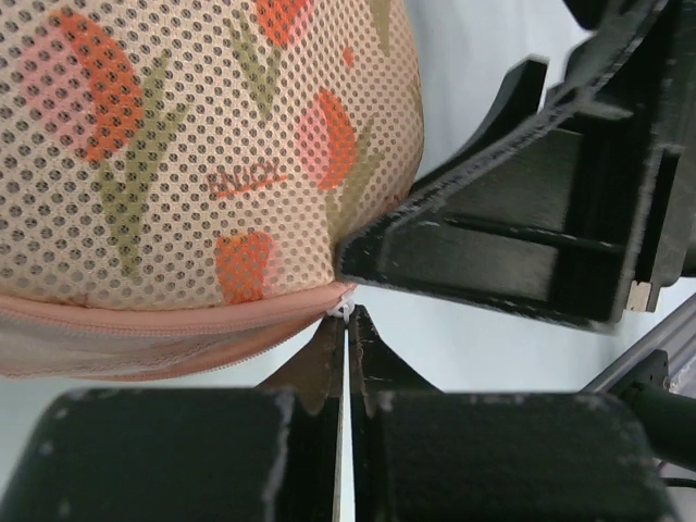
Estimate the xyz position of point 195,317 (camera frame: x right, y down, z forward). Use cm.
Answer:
(-3.6, 1.3, 10.3)

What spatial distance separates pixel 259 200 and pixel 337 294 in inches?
1.39

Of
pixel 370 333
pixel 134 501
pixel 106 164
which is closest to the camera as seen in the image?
pixel 134 501

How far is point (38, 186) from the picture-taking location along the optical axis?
0.088 metres

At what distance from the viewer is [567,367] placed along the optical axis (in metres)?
0.348

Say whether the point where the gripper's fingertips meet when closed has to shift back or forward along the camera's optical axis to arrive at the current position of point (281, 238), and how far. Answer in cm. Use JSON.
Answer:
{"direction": "back", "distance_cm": 3.2}

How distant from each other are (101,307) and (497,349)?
0.832 feet

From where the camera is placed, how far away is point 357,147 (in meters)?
0.134

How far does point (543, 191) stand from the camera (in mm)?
127

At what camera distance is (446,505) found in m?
0.029

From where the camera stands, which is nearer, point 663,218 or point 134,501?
point 134,501

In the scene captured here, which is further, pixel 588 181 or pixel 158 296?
pixel 588 181

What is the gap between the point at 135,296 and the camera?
0.098 m

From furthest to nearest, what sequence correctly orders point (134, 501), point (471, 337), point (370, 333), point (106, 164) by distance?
point (471, 337) → point (370, 333) → point (106, 164) → point (134, 501)

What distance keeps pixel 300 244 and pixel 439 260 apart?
0.136ft

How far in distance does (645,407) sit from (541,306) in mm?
354

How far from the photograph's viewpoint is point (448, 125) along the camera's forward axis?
0.800 feet

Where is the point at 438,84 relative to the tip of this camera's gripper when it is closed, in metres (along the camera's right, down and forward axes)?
(0.055, -0.119, 0.089)

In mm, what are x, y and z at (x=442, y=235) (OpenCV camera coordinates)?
(29, -8, 126)

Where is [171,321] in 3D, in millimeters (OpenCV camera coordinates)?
(-41, 14, 100)

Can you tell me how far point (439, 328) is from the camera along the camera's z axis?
0.822 ft

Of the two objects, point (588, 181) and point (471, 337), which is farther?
point (471, 337)

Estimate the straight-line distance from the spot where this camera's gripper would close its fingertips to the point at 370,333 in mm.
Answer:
37

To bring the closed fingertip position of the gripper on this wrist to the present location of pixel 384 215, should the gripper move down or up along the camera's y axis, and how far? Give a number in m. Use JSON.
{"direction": "up", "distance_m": 0.032}

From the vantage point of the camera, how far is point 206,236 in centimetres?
10.6

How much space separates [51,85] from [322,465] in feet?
0.303

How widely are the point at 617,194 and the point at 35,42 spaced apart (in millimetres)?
149
